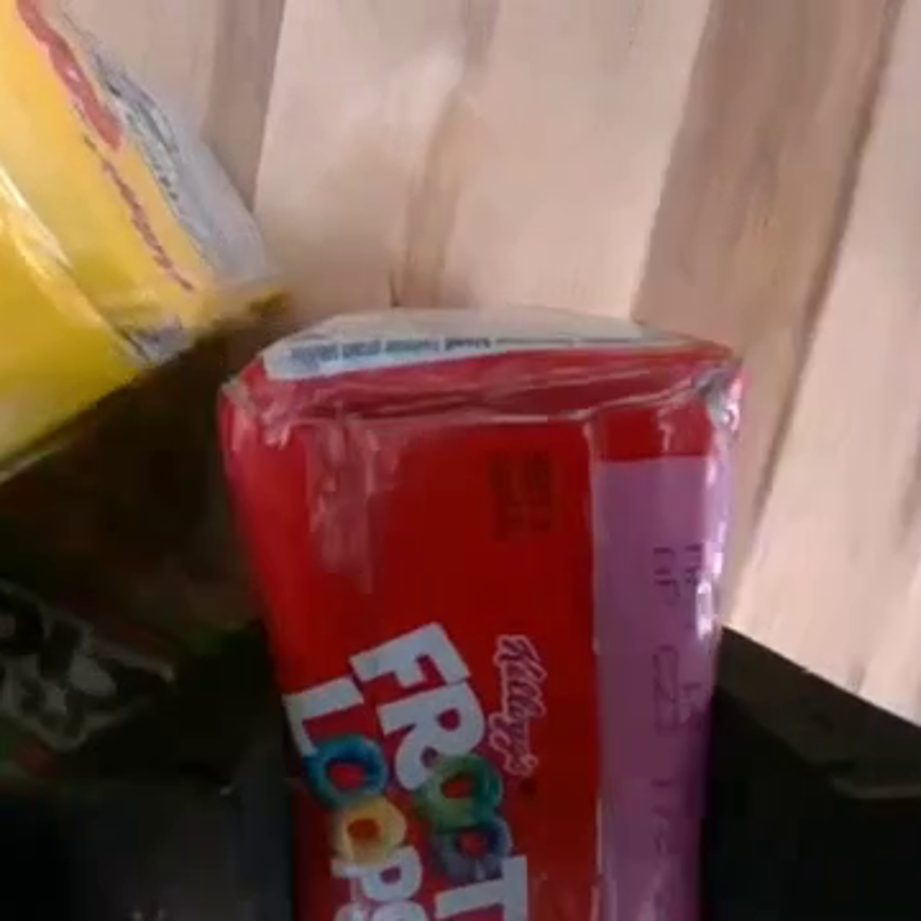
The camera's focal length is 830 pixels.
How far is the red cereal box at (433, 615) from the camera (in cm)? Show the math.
Real size ≈ 3.8 cm
Edge pixels: (264, 615), (717, 615)
Size in the image = 717 - 264 = 453 px
Distance = focal length × real size / size in the image = 830 × 3.8 / 453 = 7.0 cm
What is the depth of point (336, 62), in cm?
17.5
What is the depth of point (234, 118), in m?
0.177
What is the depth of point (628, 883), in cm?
7.3
